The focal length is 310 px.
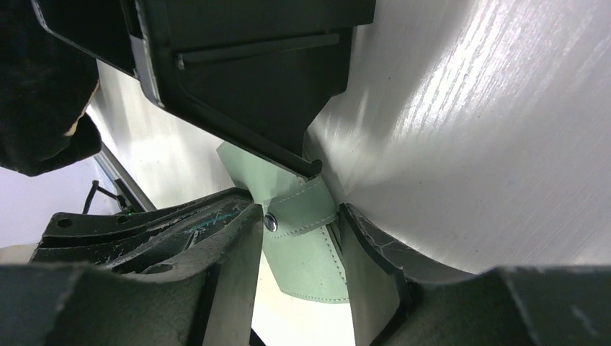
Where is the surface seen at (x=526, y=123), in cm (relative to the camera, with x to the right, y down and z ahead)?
(6.1, -1.4, 8.5)

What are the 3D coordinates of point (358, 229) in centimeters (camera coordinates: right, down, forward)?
(1.8, 1.9, 10.6)

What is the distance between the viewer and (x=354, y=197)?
0.473 ft

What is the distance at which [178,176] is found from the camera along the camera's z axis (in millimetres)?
321

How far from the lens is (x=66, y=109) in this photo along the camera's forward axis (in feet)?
1.254

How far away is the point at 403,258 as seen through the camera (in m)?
0.081

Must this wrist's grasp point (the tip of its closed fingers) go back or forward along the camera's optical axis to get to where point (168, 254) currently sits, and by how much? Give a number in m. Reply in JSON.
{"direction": "forward", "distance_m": 0.037}

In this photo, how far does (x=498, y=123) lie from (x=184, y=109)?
3.36 inches

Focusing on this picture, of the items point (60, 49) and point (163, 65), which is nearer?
point (163, 65)

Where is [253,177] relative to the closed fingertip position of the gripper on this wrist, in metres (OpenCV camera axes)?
(-0.027, -0.015, 0.029)

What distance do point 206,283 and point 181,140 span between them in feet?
0.783

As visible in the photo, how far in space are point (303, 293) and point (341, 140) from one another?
93 millimetres

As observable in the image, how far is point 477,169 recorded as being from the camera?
9.9 centimetres

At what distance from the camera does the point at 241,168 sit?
186mm

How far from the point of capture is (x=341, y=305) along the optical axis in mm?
185

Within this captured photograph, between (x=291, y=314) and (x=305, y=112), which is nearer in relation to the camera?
(x=305, y=112)

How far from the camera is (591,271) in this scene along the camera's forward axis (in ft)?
0.108

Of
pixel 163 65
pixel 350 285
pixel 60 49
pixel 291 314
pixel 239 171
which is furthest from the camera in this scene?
pixel 60 49

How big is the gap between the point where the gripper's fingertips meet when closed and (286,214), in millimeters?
8

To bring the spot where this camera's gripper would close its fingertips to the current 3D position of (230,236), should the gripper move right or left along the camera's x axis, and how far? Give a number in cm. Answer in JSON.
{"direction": "left", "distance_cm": 2.2}

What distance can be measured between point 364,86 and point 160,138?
26.4 cm

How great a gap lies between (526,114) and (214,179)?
219 mm

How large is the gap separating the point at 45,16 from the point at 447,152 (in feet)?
0.550

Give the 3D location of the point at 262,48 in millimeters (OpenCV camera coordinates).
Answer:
(-10, -30, 74)

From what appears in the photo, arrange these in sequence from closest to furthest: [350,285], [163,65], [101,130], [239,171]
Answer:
[163,65], [350,285], [239,171], [101,130]

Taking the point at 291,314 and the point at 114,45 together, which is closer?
the point at 114,45

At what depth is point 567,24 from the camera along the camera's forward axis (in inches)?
2.84
